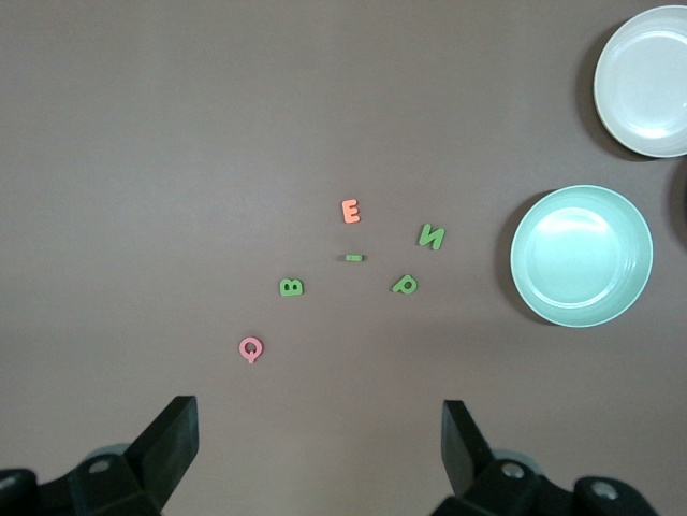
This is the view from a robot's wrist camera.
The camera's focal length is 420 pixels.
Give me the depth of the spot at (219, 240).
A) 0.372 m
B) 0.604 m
B
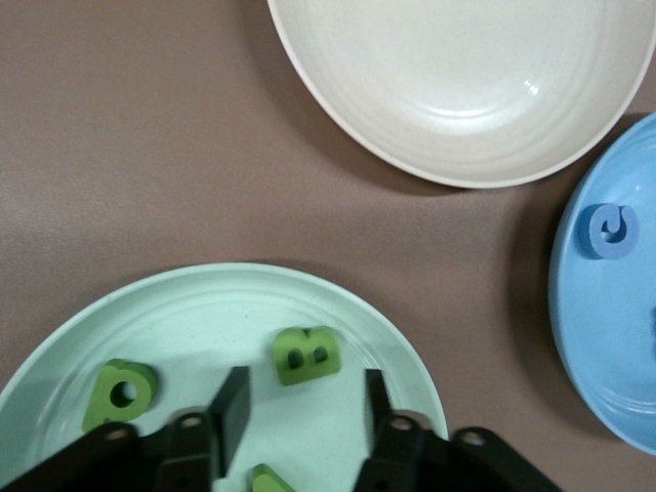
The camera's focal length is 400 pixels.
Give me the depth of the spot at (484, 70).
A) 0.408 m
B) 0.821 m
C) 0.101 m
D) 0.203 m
D
